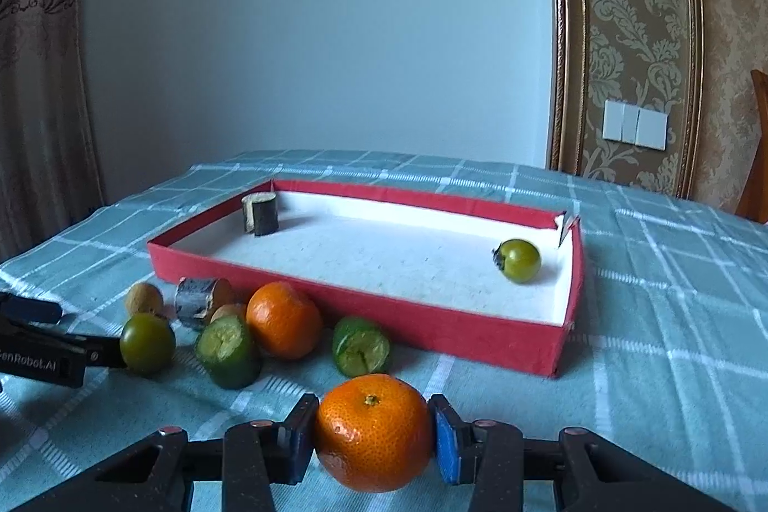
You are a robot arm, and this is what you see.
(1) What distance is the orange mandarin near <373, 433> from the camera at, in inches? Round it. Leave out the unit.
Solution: 4
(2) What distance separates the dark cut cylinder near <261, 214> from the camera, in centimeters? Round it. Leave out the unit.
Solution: 37
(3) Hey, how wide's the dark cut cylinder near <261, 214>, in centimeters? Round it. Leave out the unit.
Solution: 3
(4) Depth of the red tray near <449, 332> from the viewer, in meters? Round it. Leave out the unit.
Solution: 0.22
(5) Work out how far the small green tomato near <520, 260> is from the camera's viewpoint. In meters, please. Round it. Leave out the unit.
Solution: 0.28
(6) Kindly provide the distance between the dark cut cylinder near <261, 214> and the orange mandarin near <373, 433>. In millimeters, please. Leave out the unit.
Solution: 300
